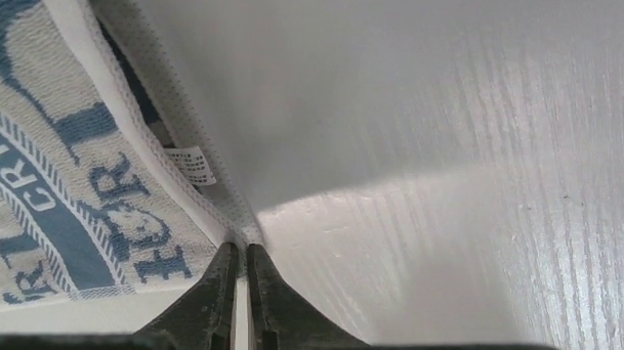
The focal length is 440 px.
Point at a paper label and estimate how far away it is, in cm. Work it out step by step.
Position in the image: (188, 158)
Edges: (181, 148), (210, 184)
Apparent size = √((210 − 181)² + (184 − 148)²) = 46 px
True size ≈ 1.7 cm
Depth = focal length × true size / apparent size = 440 × 1.7 / 46 = 16.3 cm
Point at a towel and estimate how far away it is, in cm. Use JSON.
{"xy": [3, 194], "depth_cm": 18.8}
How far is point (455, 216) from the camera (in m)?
0.145
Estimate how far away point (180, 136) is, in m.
0.153
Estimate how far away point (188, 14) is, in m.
0.132
